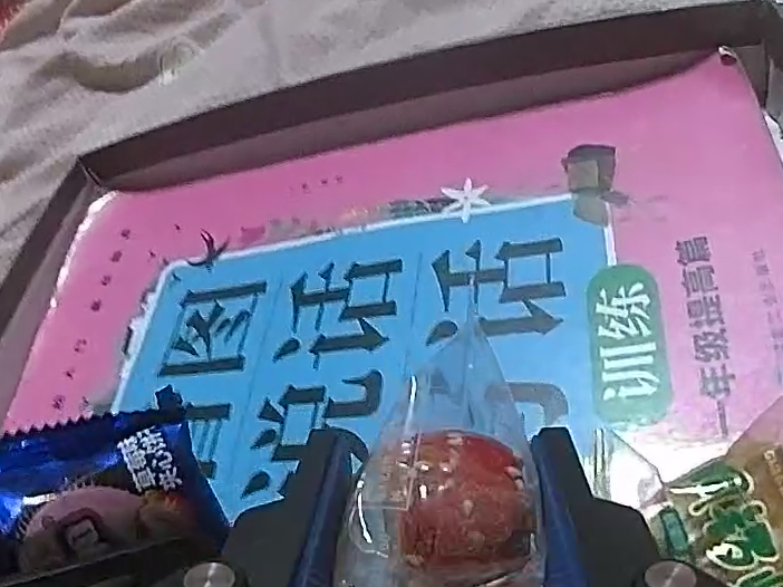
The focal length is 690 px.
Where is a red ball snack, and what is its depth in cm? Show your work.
Pixel: (465, 511)
Edges: (402, 510), (528, 502)
Size in pixels = √((528 - 402)² + (510 - 502)²) = 126 px
Real size ≈ 2.0 cm
Distance = focal length × real size / size in pixels = 690 × 2.0 / 126 = 11.0 cm
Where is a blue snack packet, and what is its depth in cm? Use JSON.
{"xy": [57, 496], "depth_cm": 11.3}
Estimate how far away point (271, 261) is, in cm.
23.7
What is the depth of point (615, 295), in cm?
18.2
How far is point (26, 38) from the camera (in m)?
0.520
